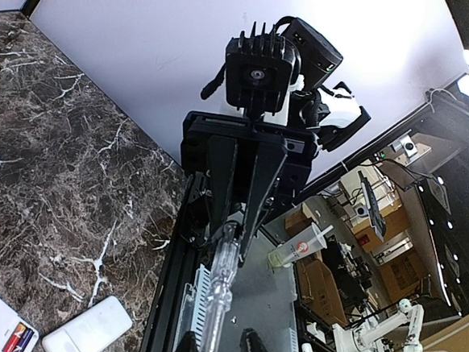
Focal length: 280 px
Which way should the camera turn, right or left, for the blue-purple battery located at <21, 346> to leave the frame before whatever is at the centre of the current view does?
right

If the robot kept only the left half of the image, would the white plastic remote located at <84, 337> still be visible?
yes

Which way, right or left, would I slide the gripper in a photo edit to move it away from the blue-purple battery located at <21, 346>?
right

